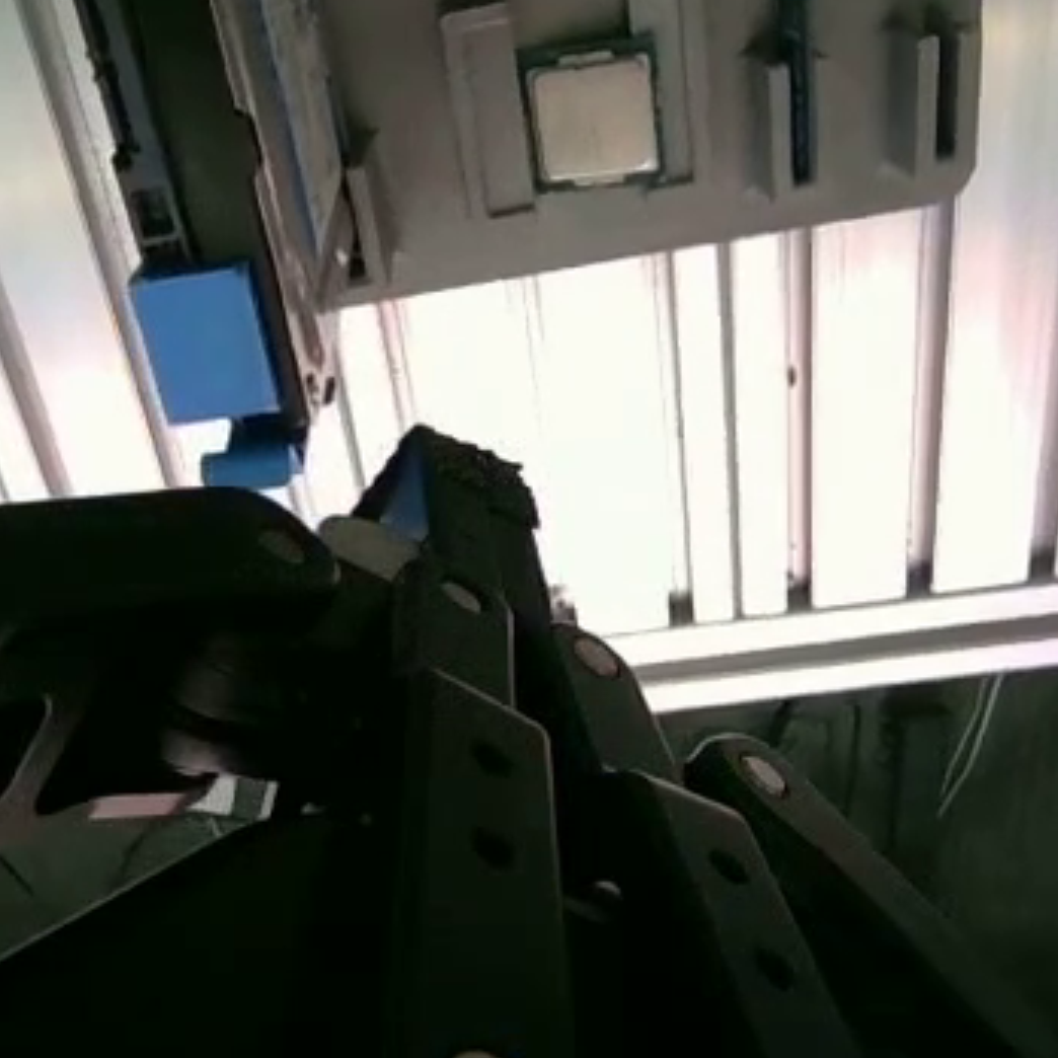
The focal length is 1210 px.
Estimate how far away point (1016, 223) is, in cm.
34.3
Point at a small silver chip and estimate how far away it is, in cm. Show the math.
Pixel: (594, 104)
Opposite edges: (588, 52), (598, 183)
Span in pixels = sqrt((598 - 588)^2 + (183 - 52)^2) = 131 px
Actual span: about 3.3 cm
Distance from the camera = focal length * actual span / span in pixels = 1210 * 3.3 / 131 = 30.5 cm
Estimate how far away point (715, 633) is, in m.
0.419
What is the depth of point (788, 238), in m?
0.349
